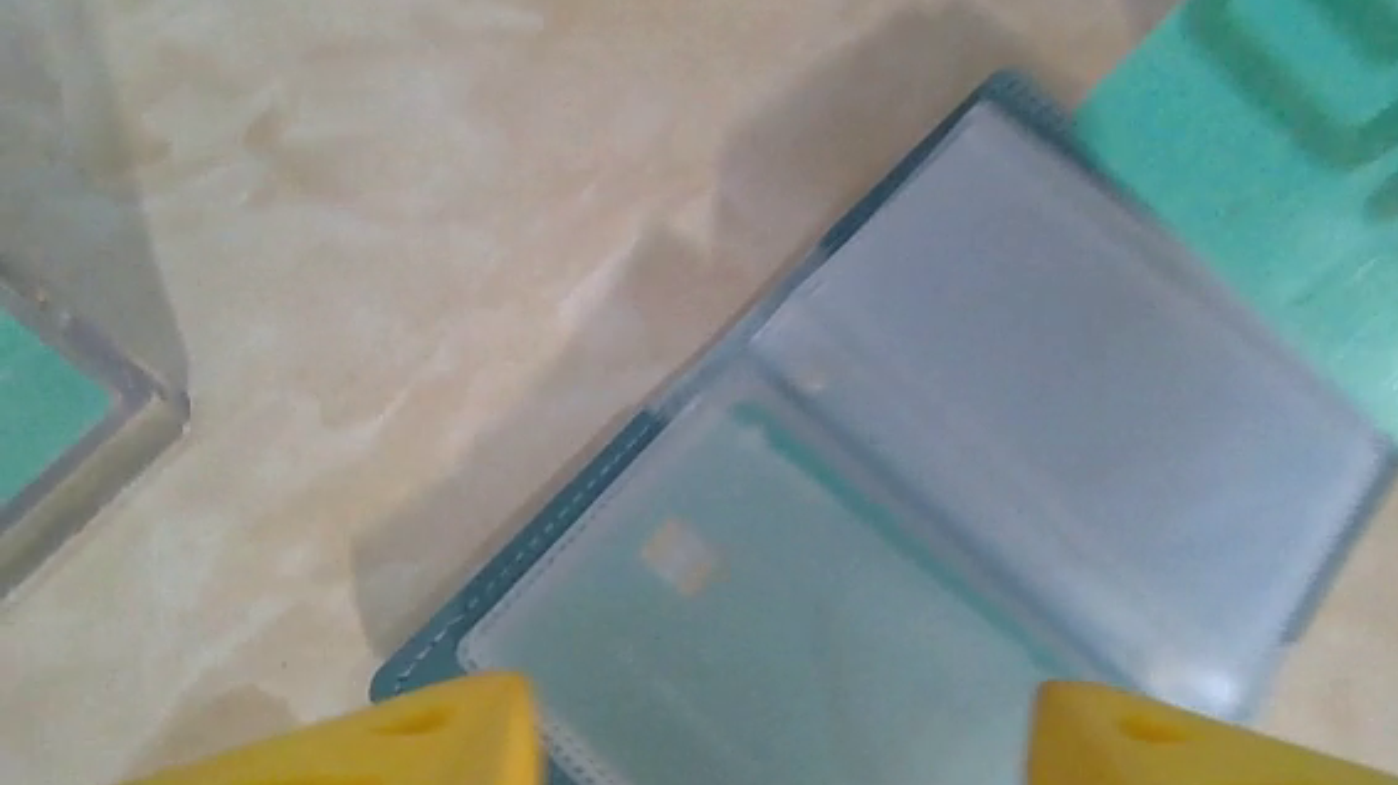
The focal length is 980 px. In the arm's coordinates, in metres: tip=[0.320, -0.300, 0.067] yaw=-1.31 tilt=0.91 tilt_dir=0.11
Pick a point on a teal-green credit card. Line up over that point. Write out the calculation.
Teal-green credit card: pixel (1384, 144)
Where the gripper would land: (719, 757)
Error right in the picture ≈ 0.049 m
Error up in the picture ≈ 0.049 m
Picture right, in the arm's axes = (cos(yaw), sin(yaw)) = (cos(-1.31), sin(-1.31)) = (0.258, -0.966)
Picture up, in the arm's axes = (-sin(yaw), cos(yaw)) = (0.966, 0.258)
Move = error right · picture right + error up · picture up = 0.049 · (0.258, -0.966) + 0.049 · (0.966, 0.258) = (0.060, -0.035) m
New position = tip + move = (0.320, -0.300) + (0.060, -0.035) = (0.380, -0.335) m
Length of the move = √(0.060² + (-0.035)²) = 0.069 m
Already lined up (within 0.02 m)? 0.069 ≥ 0.02, so no
